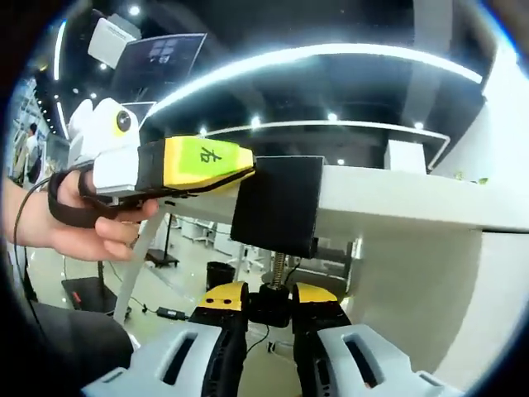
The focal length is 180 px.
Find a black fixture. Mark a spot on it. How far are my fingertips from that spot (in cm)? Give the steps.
Where the fingertips would meet: at (287, 271), depth ≈ 12.8 cm
Black fixture: at (278, 206), depth ≈ 9.1 cm
Forward = object depth - fingertip depth = 9.1 - 12.8 = -3.7 cm
Right of the fingertips ≈ -0.8 cm
Down from the fingertips ≈ -5.2 cm
Distance = √(forward² + right² + down²) = √((-3.7)² + (-0.8)² + (-5.2)²) = 6.4 cm
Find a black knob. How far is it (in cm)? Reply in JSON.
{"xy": [271, 305], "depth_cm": 9.0}
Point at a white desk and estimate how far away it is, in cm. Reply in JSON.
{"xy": [397, 193], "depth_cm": 7.0}
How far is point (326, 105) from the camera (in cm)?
263.8
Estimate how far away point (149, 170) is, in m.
0.073
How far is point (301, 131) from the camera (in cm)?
340.2
